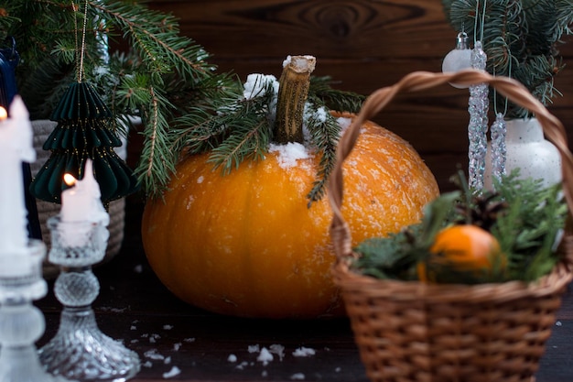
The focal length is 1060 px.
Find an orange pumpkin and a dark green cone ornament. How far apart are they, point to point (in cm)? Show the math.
Orange pumpkin: at (276, 226), depth ~ 101.5 cm
Dark green cone ornament: at (81, 147), depth ~ 101.8 cm
Offset across the image ~ 20.3 cm
Depth offset = 101.8 - 101.5 = 0.3 cm
Total distance = sqrt(offset across the image**2 + depth offset**2) = sqrt(20.3**2 + 0.3**2) = 20.3 cm
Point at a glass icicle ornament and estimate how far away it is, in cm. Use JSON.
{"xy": [477, 121], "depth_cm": 108.6}
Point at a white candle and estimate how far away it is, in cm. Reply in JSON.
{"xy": [81, 207], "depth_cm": 89.8}
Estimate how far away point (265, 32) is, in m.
1.359
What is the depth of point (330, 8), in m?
1.338
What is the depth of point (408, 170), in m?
1.085
